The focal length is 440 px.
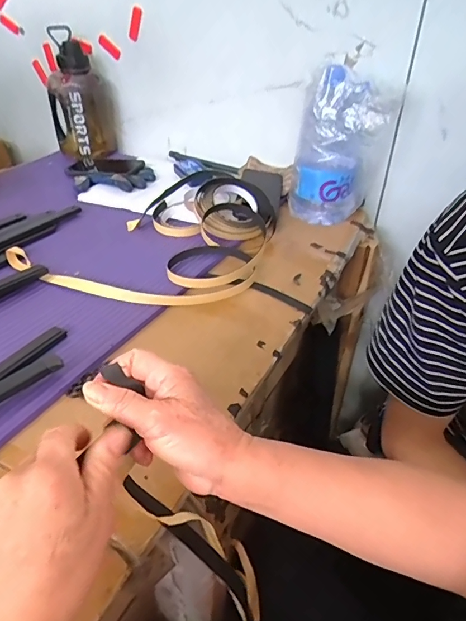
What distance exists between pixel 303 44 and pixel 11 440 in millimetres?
786

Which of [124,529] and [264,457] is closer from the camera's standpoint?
[264,457]

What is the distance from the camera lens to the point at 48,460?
0.229 metres

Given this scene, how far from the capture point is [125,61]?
0.999 metres

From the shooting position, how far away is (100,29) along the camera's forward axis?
987 mm

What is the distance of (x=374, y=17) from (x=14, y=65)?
0.917 m

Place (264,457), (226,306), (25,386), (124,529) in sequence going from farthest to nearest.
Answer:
(226,306), (25,386), (124,529), (264,457)

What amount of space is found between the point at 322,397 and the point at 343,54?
69.2cm

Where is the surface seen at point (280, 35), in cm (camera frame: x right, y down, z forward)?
(8.8, -50.6, 81.1)

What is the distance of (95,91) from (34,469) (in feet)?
3.305

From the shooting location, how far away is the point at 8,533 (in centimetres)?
20.9

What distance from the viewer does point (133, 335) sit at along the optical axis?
54.5 centimetres

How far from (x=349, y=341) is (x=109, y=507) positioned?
79.7cm

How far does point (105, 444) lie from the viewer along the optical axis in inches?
10.14

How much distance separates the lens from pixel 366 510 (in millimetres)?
291

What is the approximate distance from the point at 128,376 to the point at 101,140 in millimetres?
900

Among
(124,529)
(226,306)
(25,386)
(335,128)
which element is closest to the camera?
(124,529)

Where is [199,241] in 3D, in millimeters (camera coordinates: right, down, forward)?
(-54, -112, 714)

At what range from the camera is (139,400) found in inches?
11.27

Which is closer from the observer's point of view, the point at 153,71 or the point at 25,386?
the point at 25,386

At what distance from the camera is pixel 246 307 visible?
0.573m

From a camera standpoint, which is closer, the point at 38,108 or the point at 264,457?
the point at 264,457

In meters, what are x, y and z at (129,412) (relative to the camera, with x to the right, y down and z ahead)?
(-0.066, 0.065, 0.281)
